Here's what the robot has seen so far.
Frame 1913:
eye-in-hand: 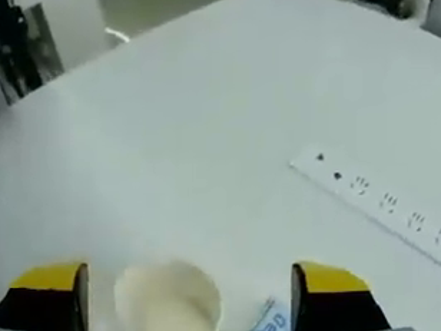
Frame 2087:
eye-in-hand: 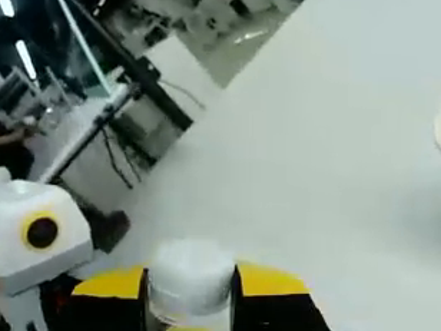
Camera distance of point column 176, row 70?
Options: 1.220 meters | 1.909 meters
1.909 meters
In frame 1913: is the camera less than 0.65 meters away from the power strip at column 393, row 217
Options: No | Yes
Yes
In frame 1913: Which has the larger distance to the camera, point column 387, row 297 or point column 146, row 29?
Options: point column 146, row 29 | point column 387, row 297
point column 146, row 29
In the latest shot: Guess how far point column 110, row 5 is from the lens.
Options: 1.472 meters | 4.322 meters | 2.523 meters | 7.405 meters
4.322 meters
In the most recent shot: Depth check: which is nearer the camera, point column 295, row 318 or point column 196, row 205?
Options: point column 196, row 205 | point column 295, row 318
point column 295, row 318
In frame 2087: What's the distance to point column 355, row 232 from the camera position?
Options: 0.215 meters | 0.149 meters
0.215 meters
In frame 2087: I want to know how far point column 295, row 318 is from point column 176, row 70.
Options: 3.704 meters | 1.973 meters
1.973 meters
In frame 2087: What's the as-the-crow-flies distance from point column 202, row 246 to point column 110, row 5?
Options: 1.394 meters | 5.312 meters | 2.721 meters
5.312 meters
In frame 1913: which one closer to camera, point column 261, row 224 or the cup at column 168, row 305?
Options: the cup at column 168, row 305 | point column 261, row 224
the cup at column 168, row 305
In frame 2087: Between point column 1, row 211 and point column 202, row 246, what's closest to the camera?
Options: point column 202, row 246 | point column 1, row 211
point column 202, row 246
